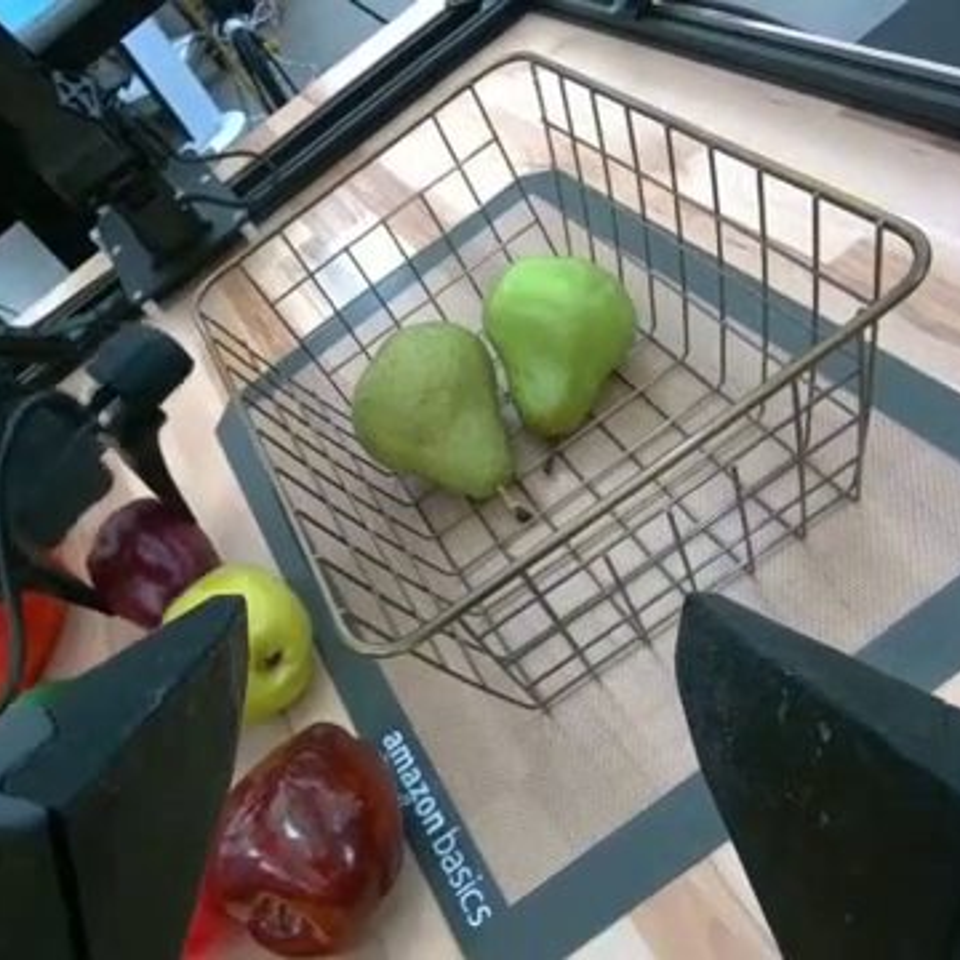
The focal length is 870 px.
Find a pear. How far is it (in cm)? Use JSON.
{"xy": [556, 310], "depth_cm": 42.5}
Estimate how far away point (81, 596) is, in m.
0.457
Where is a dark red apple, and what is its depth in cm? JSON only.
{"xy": [308, 836], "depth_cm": 30.8}
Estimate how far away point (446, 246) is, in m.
0.597
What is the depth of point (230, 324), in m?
0.676
